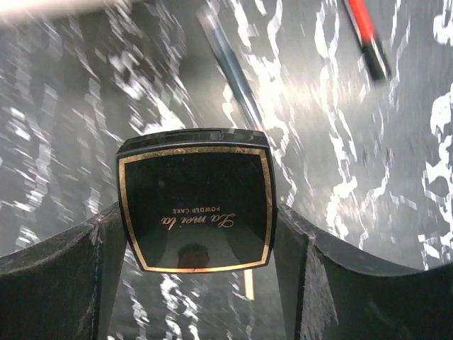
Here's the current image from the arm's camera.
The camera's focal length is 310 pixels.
Q: Okay, the dark pencil at [232, 67] versus the black gold-rimmed square compact: which one's closer to the camera?
A: black gold-rimmed square compact
Q: How far is the red-and-dark pencil at [363, 32] to the dark pencil at [232, 67], in centimetres? No need to be exact. Number only.
A: 12
Q: what depth is the red-and-dark pencil at [363, 32] at
Measure in centimetres. No need to be exact. Number only.
A: 26
Q: how wide the black gold-rimmed square compact is, in centimetres? No need to be exact. Number only.
A: 6
